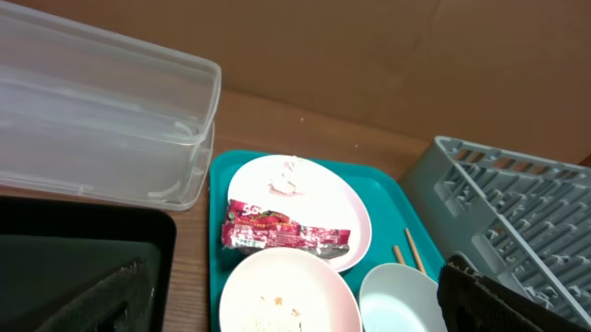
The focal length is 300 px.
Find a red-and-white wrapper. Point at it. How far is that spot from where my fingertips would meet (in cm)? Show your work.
Where the fingertips would meet: pixel (293, 272), depth ≈ 9.5 cm
Red-and-white wrapper: pixel (257, 230), depth ≈ 29.3 cm
Ahead = object depth − fingertip depth = 29.3 − 9.5 = 19.8 cm
Right of the fingertips ≈ -3.7 cm
Down from the fingertips ≈ 2.8 cm
Total distance = √(ahead² + right² + down²) = √(19.8² + (-3.7)² + 2.8²) = 20.3 cm
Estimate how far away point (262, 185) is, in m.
0.390
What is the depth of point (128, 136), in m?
0.257
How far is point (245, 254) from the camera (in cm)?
31.3
